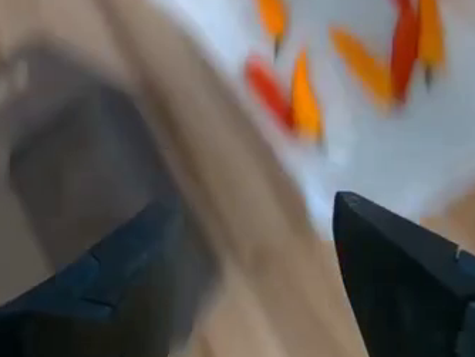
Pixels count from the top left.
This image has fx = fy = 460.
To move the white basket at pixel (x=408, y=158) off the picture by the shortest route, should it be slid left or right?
right
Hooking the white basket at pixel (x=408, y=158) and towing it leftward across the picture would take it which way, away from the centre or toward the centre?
toward the centre
